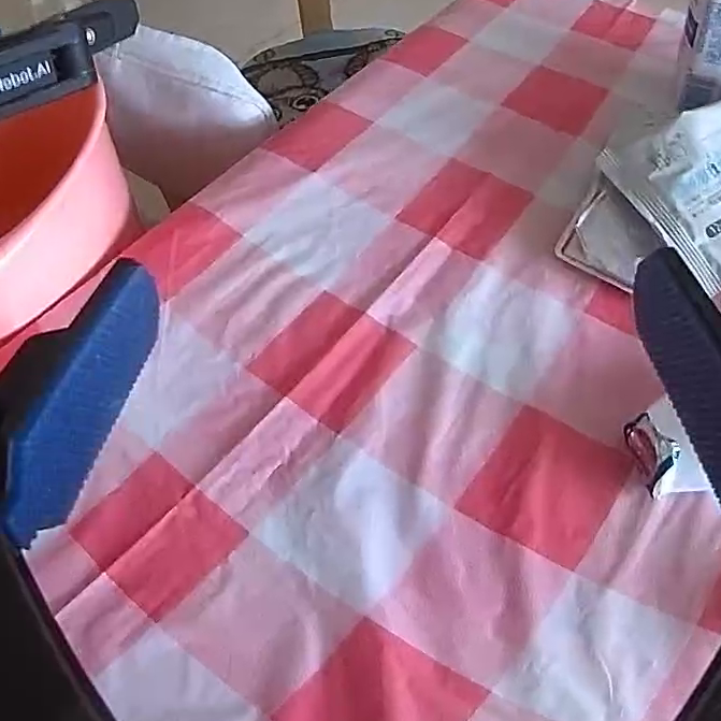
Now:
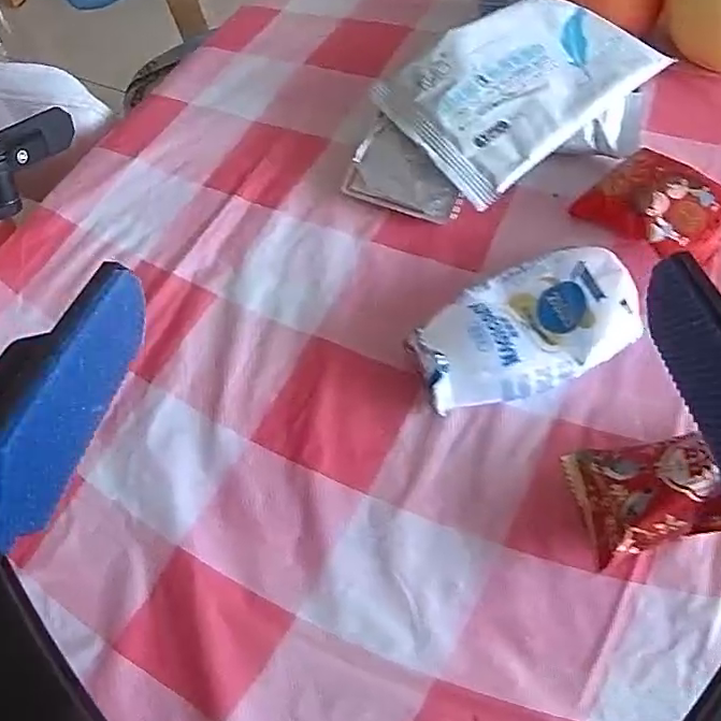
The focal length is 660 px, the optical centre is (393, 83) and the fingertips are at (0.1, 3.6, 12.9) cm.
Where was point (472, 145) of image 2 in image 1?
[703, 234]
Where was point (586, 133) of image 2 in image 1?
out of view
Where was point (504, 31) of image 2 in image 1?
out of view
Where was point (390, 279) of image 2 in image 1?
[605, 355]
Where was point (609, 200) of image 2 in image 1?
out of view
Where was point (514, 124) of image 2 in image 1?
out of view
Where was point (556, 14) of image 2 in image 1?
out of view
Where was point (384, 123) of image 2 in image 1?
[608, 192]
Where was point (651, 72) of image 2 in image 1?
out of view
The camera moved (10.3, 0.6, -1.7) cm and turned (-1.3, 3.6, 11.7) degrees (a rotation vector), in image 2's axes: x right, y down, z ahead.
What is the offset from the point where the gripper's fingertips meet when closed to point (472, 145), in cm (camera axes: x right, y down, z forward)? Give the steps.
In image 1: (703, 234)
Lens distortion: too large to triangulate
Depth ≈ 30.9 cm
Right of the camera = (x - centre x) * depth / focal length = (472 - 393) * 30.9 / 660 = 3.7 cm
Down from the camera = (y - centre y) * depth / focal length = (145 - 83) * 30.9 / 660 = 2.9 cm
From the fingertips = (right, down, depth) - fingertips = (3.7, 2.9, 30.9) - (0.1, 3.6, 12.9) = (3.6, -0.7, 18.0) cm
Is that point where the fingertips would close? no
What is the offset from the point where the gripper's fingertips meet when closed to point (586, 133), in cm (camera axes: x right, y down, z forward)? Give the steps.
In image 1: out of view, so can't triangulate
Depth ≈ 32.6 cm
Right of the camera ≈ 9.8 cm
Down from the camera ≈ 2.6 cm
From the fingertips = (right, down, depth) - fingertips = (9.8, 2.6, 32.6) - (0.1, 3.6, 12.9) = (9.7, -1.0, 19.7) cm
Is that point where the fingertips would close? no
